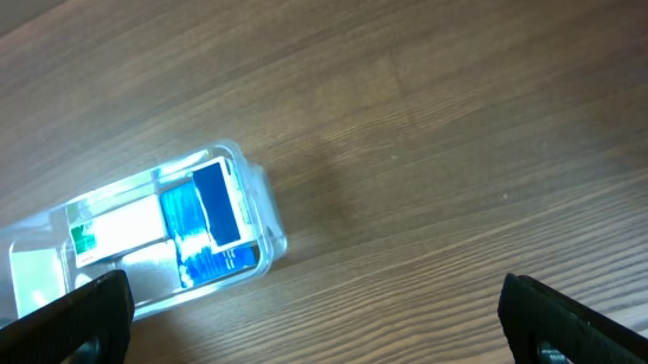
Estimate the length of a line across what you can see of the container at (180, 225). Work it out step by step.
True size ≈ 17.2 cm
Opposite edges: (100, 187), (146, 316)
Size in pixels = sqrt((146 - 100)^2 + (316 - 187)^2) = 137 px
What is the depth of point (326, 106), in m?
0.450
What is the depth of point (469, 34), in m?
0.429
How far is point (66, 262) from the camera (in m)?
0.479
